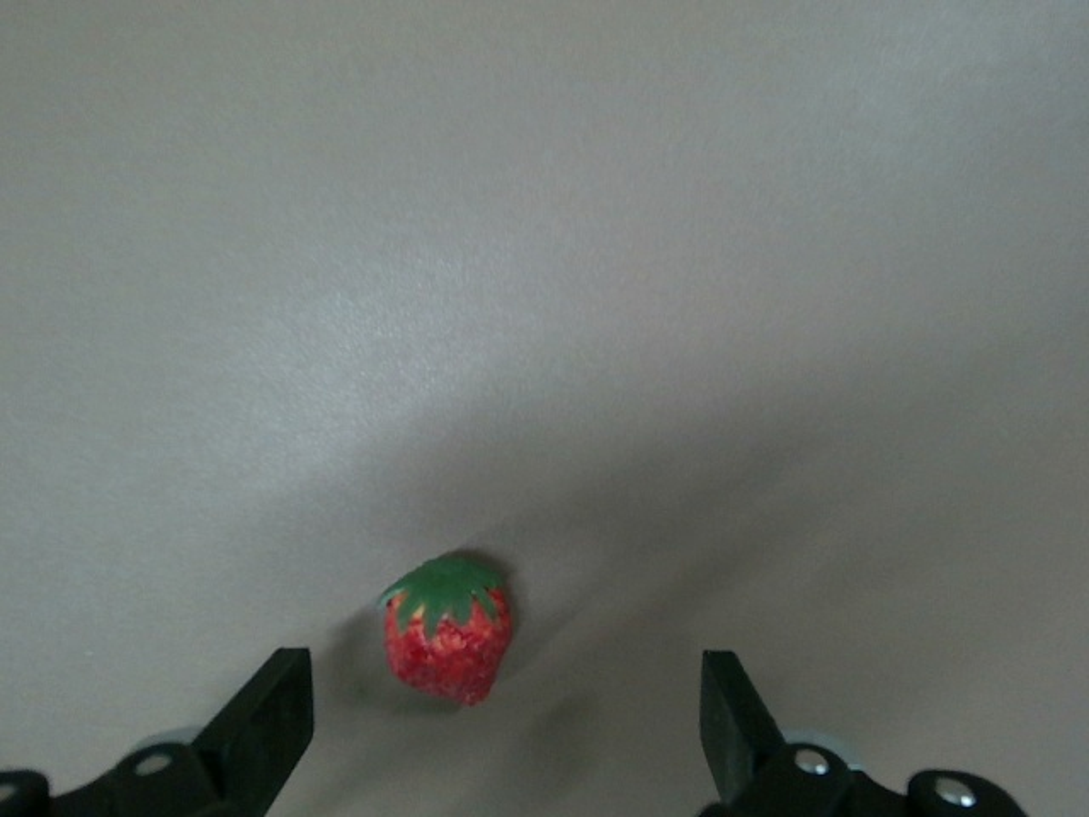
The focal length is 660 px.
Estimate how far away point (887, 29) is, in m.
0.182
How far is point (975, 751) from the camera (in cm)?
18.2
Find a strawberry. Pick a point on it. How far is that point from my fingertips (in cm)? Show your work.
Where the fingertips would meet: pixel (508, 665), depth ≈ 16.4 cm
Strawberry: pixel (448, 613), depth ≈ 15.5 cm
Forward = object depth - fingertip depth = 15.5 - 16.4 = -0.9 cm
Right of the fingertips ≈ -1.4 cm
Down from the fingertips ≈ -1.6 cm
Total distance = √(forward² + right² + down²) = √((-0.9)² + (-1.4)² + (-1.6)²) = 2.3 cm
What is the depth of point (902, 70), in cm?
18.3
